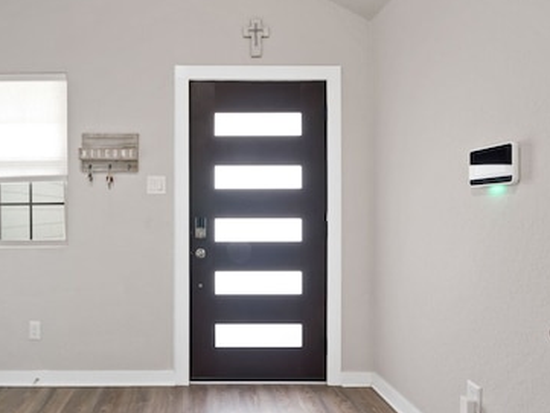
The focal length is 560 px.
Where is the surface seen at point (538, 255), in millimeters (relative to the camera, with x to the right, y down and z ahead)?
(942, 177, 2194)

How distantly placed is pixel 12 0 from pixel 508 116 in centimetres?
320

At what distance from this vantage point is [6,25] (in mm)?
3645

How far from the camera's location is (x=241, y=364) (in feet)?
12.8

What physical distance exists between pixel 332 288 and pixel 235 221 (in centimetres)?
82

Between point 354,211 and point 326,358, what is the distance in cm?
105

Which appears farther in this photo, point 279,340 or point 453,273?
point 279,340

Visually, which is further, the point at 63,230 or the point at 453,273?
the point at 63,230

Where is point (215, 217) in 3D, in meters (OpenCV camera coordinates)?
(-0.42, 0.08, 3.90)

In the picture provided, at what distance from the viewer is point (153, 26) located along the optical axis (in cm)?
377

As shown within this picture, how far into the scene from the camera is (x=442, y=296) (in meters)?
2.97

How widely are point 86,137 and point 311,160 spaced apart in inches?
62.2

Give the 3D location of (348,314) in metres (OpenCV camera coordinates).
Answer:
(0.49, 0.75, 4.00)

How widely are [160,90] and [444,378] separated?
2470 mm

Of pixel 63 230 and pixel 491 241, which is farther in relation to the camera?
pixel 63 230

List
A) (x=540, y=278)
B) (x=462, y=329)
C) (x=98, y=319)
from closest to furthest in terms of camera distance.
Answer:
(x=540, y=278) → (x=462, y=329) → (x=98, y=319)

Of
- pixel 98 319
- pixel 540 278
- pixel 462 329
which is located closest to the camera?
pixel 540 278

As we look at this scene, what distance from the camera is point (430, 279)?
3.11 m

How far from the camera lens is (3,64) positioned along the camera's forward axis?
11.9ft

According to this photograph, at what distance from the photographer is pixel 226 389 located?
3760 mm

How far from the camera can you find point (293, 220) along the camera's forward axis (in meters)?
3.98

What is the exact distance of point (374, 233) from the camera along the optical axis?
13.2ft

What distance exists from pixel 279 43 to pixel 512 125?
1.96 metres
